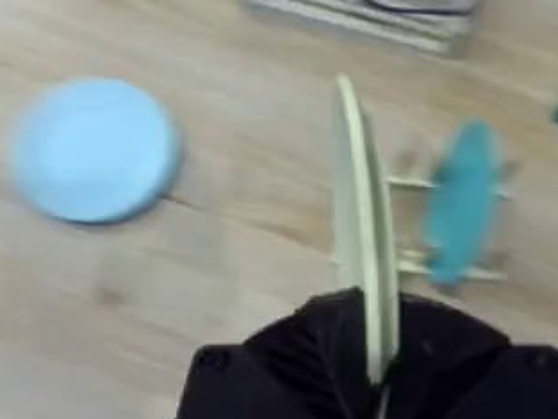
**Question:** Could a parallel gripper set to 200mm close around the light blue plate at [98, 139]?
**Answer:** Yes

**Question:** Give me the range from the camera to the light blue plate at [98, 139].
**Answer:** 494mm

